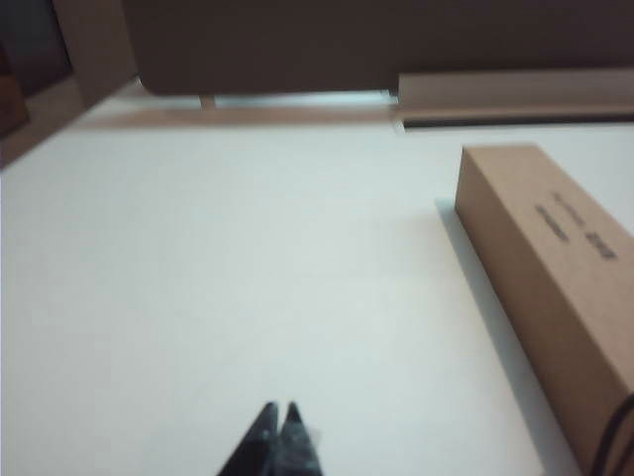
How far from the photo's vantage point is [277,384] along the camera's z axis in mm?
273

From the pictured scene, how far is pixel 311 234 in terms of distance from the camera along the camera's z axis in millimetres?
420

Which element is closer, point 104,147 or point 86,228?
point 86,228

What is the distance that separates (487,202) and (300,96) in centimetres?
54.3

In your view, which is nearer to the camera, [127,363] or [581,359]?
[581,359]

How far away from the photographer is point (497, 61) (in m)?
0.723

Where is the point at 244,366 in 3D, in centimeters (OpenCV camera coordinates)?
(-5.2, 8.1, 28.7)

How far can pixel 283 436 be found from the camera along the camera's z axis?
8.3cm

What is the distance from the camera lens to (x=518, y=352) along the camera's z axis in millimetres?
289

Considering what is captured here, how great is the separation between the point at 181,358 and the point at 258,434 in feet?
0.752

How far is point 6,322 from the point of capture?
32.9cm

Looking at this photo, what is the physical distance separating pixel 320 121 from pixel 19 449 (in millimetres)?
571

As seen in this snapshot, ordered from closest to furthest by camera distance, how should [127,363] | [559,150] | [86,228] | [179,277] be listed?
[127,363], [179,277], [86,228], [559,150]

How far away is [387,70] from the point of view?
2.422 ft

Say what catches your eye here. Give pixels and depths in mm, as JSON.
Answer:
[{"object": "box", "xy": [545, 258], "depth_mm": 263}]

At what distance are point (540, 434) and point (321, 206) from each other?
290mm

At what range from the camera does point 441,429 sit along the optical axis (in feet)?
0.802

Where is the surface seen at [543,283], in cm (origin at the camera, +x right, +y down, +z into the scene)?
(12.5, 2.5, 26.0)
